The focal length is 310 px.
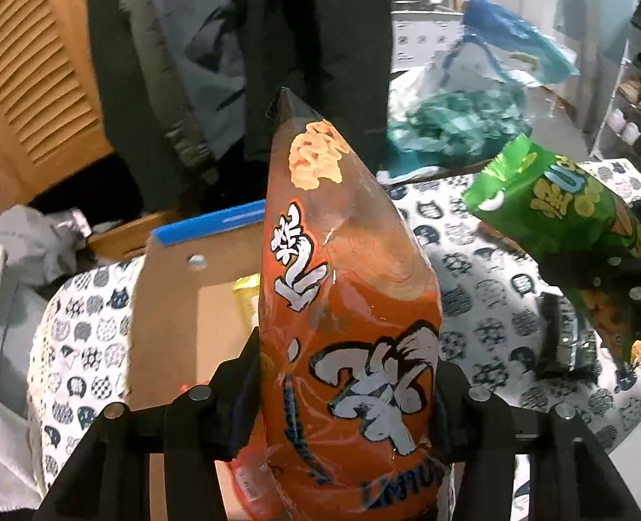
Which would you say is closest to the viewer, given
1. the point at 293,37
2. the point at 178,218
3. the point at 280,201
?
the point at 280,201

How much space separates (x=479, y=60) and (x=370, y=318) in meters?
0.568

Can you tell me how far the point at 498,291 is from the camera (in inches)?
12.13

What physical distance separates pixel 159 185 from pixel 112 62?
25.9 cm

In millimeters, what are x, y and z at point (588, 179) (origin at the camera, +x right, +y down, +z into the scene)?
(133, -40, 105)

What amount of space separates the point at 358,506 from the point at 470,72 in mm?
656

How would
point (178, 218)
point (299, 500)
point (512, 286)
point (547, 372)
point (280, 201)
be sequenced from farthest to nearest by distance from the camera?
1. point (178, 218)
2. point (512, 286)
3. point (547, 372)
4. point (280, 201)
5. point (299, 500)

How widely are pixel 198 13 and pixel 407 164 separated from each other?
1.426 feet

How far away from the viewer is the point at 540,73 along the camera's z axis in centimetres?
37.2

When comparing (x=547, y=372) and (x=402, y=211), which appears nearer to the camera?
(x=547, y=372)

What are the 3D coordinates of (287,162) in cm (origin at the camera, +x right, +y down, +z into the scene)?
(-1.1, -3.3, 9.8)

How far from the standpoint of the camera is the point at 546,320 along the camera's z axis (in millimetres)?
281

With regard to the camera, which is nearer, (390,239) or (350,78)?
(390,239)

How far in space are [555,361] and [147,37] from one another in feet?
2.215

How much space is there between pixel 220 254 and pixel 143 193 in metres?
0.334

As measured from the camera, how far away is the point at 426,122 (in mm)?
478

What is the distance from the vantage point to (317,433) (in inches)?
2.82

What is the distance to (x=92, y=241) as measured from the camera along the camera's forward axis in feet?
2.313

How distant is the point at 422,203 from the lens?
1.255 ft

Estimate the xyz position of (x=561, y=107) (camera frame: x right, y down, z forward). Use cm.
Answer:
(138.6, -88.8, 120.2)

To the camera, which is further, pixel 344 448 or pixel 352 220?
pixel 352 220

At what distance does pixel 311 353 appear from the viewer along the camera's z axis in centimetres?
8.0

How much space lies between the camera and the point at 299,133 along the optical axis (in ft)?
0.323
